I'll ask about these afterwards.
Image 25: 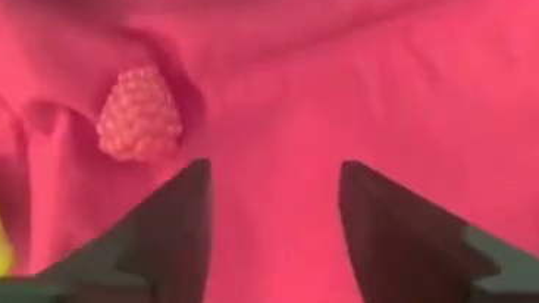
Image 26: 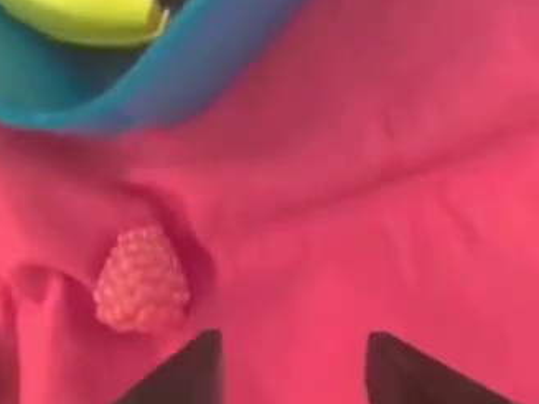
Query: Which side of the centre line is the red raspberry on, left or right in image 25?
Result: left
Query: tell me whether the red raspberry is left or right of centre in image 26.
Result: left
